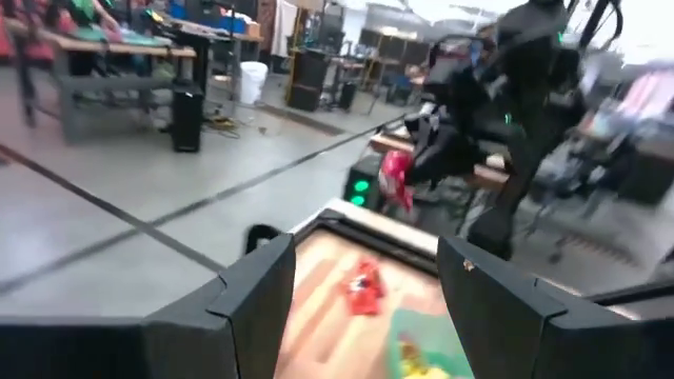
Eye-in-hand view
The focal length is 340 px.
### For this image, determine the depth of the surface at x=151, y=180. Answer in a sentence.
I'd say 269 cm.

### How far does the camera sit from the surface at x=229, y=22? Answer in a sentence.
That's 425 cm.

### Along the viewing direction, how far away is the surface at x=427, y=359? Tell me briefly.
Looks like 53 cm.

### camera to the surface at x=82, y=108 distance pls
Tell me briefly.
Maybe 357 cm.

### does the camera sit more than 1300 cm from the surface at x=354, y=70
No.

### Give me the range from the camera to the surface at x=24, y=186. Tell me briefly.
Somewhere near 224 cm.

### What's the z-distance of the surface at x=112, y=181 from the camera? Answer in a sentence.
Its depth is about 254 cm.

